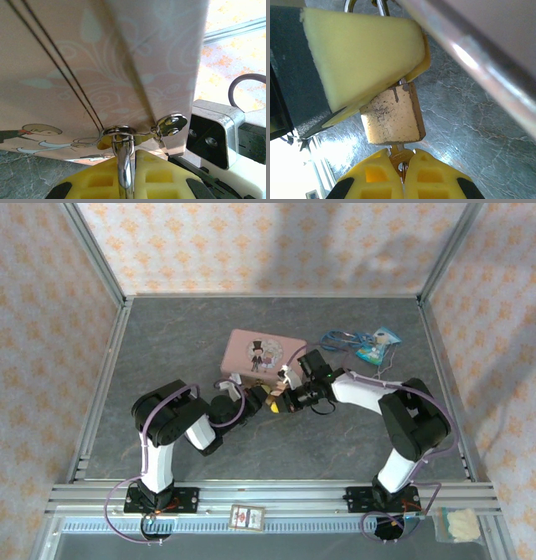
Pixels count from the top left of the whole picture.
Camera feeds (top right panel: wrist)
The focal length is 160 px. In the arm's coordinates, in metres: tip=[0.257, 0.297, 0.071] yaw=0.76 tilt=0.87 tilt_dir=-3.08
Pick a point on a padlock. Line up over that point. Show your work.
Padlock: pixel (391, 118)
Where the gripper would land: (448, 143)
Error right in the picture ≈ 0.011 m, after correcting for the viewing angle (in raw pixels, the point is left of the landing spot)
Error up in the picture ≈ 0.025 m
Picture right, in the arm's axes = (cos(yaw), sin(yaw)) = (cos(0.76), sin(0.76)) = (0.725, 0.689)
Picture up, in the arm's axes = (-sin(yaw), cos(yaw)) = (-0.689, 0.725)
Move = error right × picture right + error up × picture up = 0.011 × (0.725, 0.689) + 0.025 × (-0.689, 0.725) = (-0.009, 0.026) m
New position = tip + move = (0.257, 0.297) + (-0.009, 0.026) = (0.248, 0.323) m
Distance to move = √((-0.009)² + 0.026²) = 0.028 m
Lined up before moving (within 0.02 m)? 0.028 ≥ 0.02, so no
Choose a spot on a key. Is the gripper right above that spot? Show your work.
Key: pixel (399, 157)
Where the gripper would land: (448, 143)
Error right in the picture ≈ 0.006 m, after correcting for the viewing angle (in raw pixels, the point is left of the landing spot)
Error up in the picture ≈ 0.005 m, after correcting for the viewing angle (in raw pixels, the point is below the landing spot)
Picture right, in the arm's axes = (cos(yaw), sin(yaw)) = (cos(0.76), sin(0.76)) = (0.725, 0.689)
Picture up, in the arm's axes = (-sin(yaw), cos(yaw)) = (-0.689, 0.725)
Move = error right × picture right + error up × picture up = 0.006 × (0.725, 0.689) + 0.005 × (-0.689, 0.725) = (0.001, 0.008) m
New position = tip + move = (0.257, 0.297) + (0.001, 0.008) = (0.258, 0.305) m
Distance to move = √(0.001² + 0.008²) = 0.008 m
Lined up (within 0.02 m)? 0.008 < 0.02, so yes
